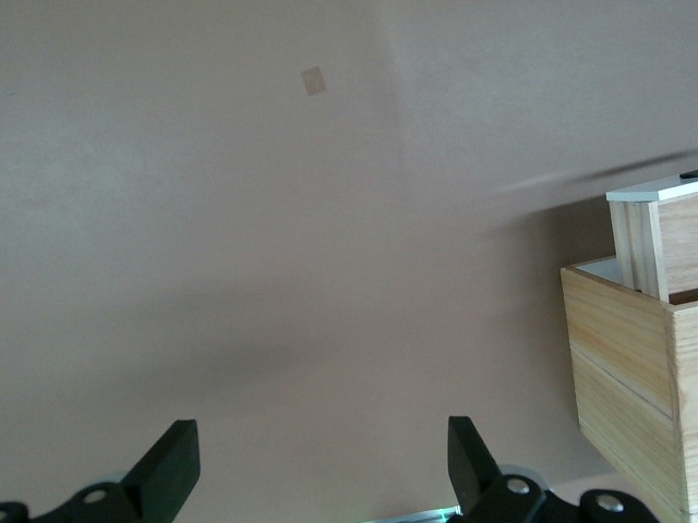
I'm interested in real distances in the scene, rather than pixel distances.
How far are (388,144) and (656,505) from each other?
20.19 inches

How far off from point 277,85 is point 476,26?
0.253m

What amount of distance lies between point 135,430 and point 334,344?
12.55 inches

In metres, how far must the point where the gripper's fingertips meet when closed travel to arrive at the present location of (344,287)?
0.410

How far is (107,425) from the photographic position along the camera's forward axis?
60.8 cm

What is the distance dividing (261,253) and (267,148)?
135 mm

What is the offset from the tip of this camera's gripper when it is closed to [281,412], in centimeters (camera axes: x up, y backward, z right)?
(-14.8, -44.3, -9.1)

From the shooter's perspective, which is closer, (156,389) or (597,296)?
(597,296)

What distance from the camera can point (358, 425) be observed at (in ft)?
2.011

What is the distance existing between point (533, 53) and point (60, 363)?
2.470ft

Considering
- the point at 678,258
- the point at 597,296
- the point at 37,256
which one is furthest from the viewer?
the point at 37,256

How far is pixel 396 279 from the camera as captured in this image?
57.1 cm

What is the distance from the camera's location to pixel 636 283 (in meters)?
0.435

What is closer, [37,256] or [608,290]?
[608,290]

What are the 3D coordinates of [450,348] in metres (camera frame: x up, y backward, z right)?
(-0.115, -0.591, 0.138)

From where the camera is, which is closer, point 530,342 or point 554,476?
point 530,342

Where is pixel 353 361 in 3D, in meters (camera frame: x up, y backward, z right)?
(-0.133, -0.593, 0.002)

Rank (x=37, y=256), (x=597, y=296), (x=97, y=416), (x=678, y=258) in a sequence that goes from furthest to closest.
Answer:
1. (x=97, y=416)
2. (x=37, y=256)
3. (x=597, y=296)
4. (x=678, y=258)

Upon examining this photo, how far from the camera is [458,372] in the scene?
0.599 meters

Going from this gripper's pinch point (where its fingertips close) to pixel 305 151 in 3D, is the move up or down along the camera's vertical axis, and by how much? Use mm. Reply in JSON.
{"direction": "up", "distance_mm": 208}

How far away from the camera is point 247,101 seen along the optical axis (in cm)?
52.5

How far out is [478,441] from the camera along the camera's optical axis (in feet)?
0.424

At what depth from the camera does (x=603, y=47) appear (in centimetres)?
51.7

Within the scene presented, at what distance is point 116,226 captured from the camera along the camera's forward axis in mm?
553

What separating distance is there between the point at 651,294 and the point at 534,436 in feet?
1.005

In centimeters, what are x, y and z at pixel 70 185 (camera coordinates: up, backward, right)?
(10.4, -54.2, -36.5)

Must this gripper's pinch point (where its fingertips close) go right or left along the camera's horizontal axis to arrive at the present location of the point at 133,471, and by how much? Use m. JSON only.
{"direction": "left", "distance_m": 0.050}
